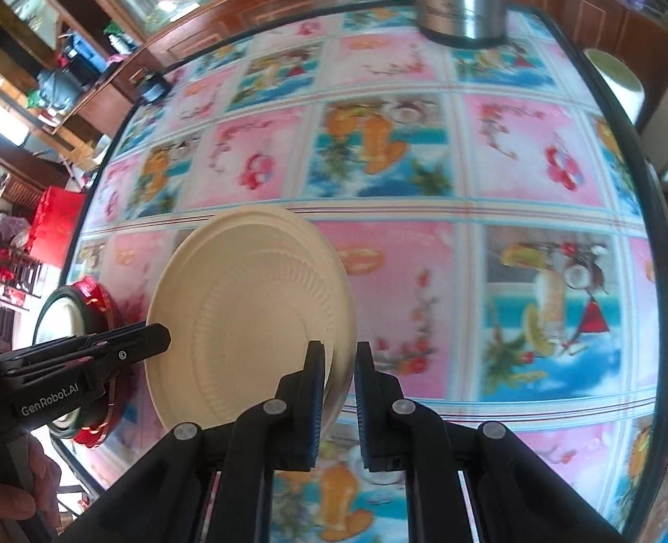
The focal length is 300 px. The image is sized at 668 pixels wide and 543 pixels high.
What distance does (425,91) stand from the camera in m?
0.247

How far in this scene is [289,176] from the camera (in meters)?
0.256

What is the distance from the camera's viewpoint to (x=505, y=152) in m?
0.205

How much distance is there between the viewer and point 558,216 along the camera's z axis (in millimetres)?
177

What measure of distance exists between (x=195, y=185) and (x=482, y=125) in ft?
0.987

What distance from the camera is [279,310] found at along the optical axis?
0.527 feet

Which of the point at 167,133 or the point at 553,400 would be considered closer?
the point at 553,400

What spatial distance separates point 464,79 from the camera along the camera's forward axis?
0.787 ft

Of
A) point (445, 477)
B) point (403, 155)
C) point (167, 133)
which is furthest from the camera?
point (167, 133)

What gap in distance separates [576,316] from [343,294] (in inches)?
6.85

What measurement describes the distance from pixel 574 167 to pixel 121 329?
1.220ft

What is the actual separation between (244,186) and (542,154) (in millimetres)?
279

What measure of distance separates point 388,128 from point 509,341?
204mm

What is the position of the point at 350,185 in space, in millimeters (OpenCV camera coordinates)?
(14, -70, 235)

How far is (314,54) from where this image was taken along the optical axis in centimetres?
31.7

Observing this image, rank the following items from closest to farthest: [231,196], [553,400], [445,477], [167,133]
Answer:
[445,477], [553,400], [231,196], [167,133]

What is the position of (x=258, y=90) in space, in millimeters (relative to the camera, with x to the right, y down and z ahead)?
(-98, -233, 321)

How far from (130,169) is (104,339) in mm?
361

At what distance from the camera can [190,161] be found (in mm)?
314

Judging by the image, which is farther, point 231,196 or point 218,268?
point 231,196

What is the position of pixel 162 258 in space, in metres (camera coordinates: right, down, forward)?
(-0.183, -0.014, 0.277)

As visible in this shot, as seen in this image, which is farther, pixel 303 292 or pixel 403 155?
pixel 403 155

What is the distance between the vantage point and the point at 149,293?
270 mm
